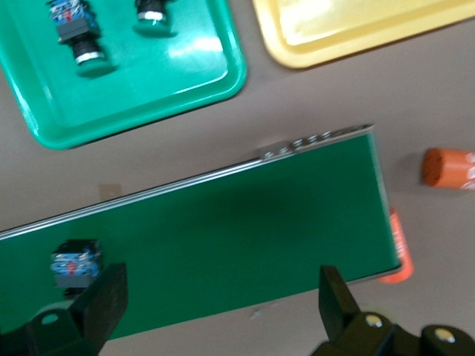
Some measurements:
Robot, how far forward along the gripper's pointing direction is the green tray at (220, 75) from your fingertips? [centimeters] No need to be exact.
About 22 centimeters.

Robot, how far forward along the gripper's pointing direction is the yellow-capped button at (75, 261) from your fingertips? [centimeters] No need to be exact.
About 16 centimeters.

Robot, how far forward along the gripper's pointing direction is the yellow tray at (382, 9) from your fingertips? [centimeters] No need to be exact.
About 21 centimeters.

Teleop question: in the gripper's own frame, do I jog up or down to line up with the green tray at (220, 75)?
Up.

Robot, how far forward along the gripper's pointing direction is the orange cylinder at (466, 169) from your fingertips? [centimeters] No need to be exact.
About 18 centimeters.

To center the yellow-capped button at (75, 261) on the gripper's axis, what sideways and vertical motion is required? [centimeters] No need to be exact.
Left 16 centimeters, down 7 centimeters.

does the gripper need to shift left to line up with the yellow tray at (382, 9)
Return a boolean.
False

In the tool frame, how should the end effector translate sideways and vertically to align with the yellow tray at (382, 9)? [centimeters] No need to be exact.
Right 16 centimeters, up 19 centimeters.

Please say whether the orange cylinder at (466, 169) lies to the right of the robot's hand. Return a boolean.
True

